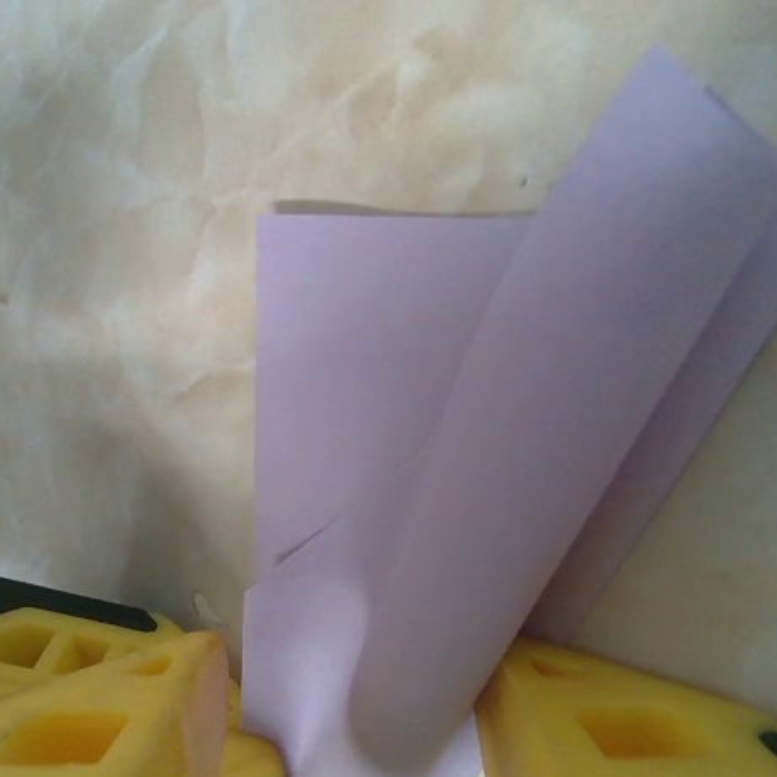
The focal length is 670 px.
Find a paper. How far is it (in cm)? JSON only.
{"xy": [474, 377], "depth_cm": 8.0}
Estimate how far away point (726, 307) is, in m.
0.068
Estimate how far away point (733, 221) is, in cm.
6.2
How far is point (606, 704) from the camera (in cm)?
7.1
